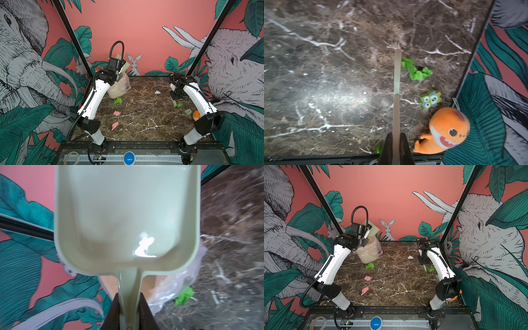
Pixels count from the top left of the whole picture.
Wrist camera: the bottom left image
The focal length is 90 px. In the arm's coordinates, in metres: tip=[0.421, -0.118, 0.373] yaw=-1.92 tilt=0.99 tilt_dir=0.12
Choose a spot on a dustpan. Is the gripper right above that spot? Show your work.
Dustpan: at (126, 214)
Going straight down, the gripper lands at: (178, 287)
Offset right in the image ≈ 0.013 m, ignoring height (the point only appears left of the landing spot because of the viewpoint)
Offset up in the image ≈ 0.075 m
Image right, in the arm's axes = (cos(yaw), sin(yaw)) = (cos(-1.92), sin(-1.92)) = (-0.342, -0.940)
Image up, in the arm's axes = (-sin(yaw), cos(yaw)) = (0.940, -0.342)
Move = offset right × image right + offset up × image up = 0.013 × (-0.342, -0.940) + 0.075 × (0.940, -0.342) = (0.066, -0.038) m
New position = tip + move = (0.421, -0.118) + (0.066, -0.038) = (0.487, -0.156) m
Length of the move = √(0.066² + (-0.038)²) = 0.076 m
Lined up (within 0.02 m)? 0.076 ≥ 0.02, so no
